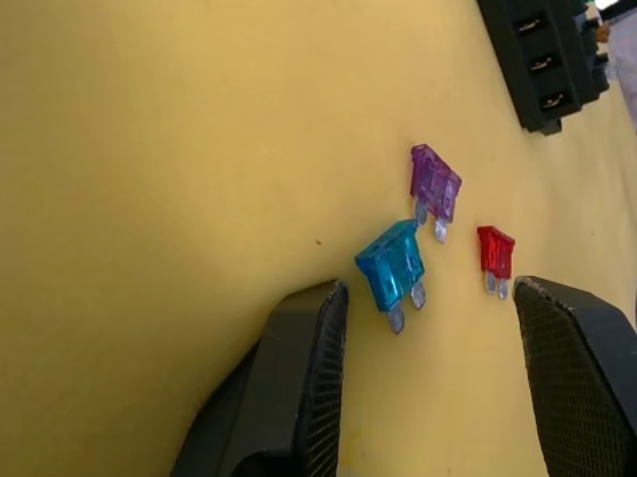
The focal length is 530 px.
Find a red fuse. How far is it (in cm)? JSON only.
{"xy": [493, 252], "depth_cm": 15.3}
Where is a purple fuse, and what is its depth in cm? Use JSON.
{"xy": [435, 184], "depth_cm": 13.1}
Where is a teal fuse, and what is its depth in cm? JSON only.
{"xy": [389, 268], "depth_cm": 10.3}
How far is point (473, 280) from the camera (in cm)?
14.5
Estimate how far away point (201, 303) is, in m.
0.07
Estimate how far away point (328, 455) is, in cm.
7.0
